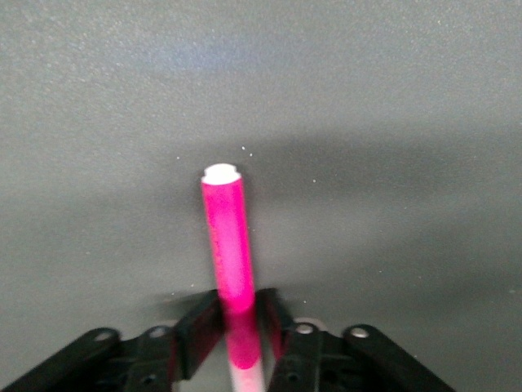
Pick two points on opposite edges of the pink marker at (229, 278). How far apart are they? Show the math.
Physical size ≈ 1.5 cm
Edges: (216, 280), (252, 276)
Apparent size = √((252 − 216)² + (280 − 276)²) = 36 px
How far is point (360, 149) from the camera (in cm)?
13.1
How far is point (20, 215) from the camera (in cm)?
13.3
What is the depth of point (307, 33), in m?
0.118
